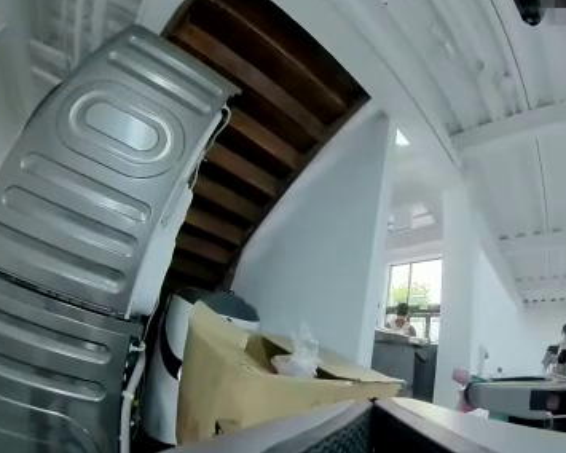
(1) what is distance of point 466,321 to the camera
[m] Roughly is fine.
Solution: I'd estimate 1.19 metres.
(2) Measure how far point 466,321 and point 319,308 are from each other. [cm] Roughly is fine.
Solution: Around 103 centimetres, point to point.
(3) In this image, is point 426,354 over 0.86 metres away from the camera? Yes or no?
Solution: Yes.
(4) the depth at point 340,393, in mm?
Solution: Around 498 millimetres.
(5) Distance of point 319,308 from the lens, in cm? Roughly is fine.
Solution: Roughly 122 centimetres from the viewpoint.
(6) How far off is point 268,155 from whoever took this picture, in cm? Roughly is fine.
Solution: It's 186 centimetres away.
